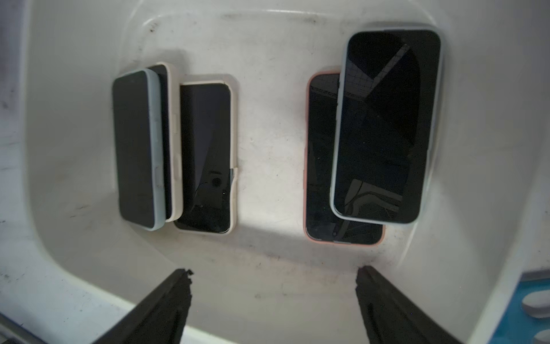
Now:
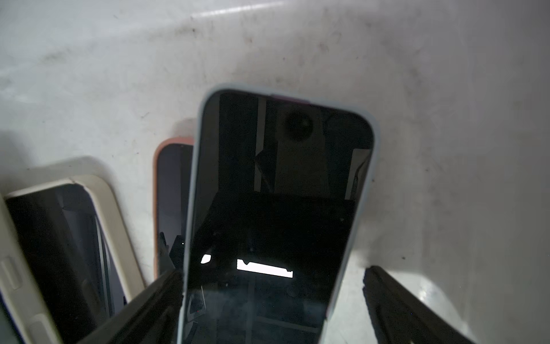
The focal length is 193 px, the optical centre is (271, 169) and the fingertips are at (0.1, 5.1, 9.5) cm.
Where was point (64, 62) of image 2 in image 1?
[235, 20]
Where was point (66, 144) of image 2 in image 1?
[217, 65]
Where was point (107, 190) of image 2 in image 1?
[235, 96]
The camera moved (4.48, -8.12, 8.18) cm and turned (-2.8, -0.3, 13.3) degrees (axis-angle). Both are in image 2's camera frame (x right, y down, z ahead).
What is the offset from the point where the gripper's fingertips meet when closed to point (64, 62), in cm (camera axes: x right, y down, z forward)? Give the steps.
Match in image 1: (235, 20)
Lens distortion: small
Without the rotation = (235, 20) rotated by (2.8, 0.3, -13.3) degrees = (199, 18)
Shift in x = 199 - 64 = 135 px
Pixels from centre = 199 - 271 = -72 px
Depth = (focal length · move right - pixels from centre · move ahead) / shift = (193 · 4.48 - (-72) · 8.18) / 135 = (864.64 - (-588.96)) / 135 = 1453.6 / 135 = 10.8 cm
Right of the camera ≈ -11.7 cm
Down from the camera ≈ -5.6 cm
From the fingertips = (right, down, depth) - fingertips = (-11.7, -5.6, 10.8) - (0.1, 5.1, 9.5) = (-11.8, -10.7, 1.3) cm
Between the fingers? no
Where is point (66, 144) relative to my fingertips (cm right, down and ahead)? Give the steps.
Match in image 1: (217, 65)
Lens distortion: small
Without the rotation = (217, 65) rotated by (2.8, 0.3, -13.3) degrees = (193, 68)
Shift in x = 193 - 66 = 127 px
Pixels from centre = 193 - 271 = -78 px
Depth = (focal length · move right - pixels from centre · move ahead) / shift = (193 · 4.48 - (-78) · 8.18) / 127 = (864.64 - (-638.04)) / 127 = 1502.68 / 127 = 11.8 cm
Right of the camera = (x - centre x) · depth / focal length = (66 - 271) · 11.8 / 193 = -12.5 cm
Down from the camera = (y - centre y) · depth / focal length = (144 - 169) · 11.8 / 193 = -1.5 cm
From the fingertips = (right, down, depth) - fingertips = (-12.5, -1.5, 11.8) - (0.1, 5.1, 9.5) = (-12.6, -6.6, 2.3) cm
Between the fingers? no
